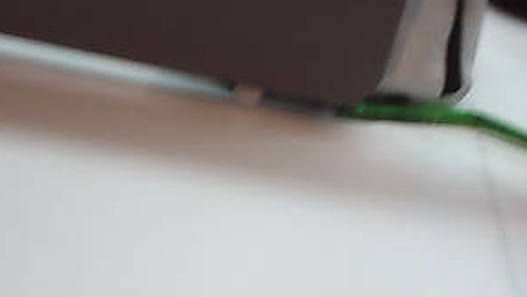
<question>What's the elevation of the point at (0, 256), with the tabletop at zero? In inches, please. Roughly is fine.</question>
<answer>0</answer>
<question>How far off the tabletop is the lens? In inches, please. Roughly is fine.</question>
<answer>13</answer>
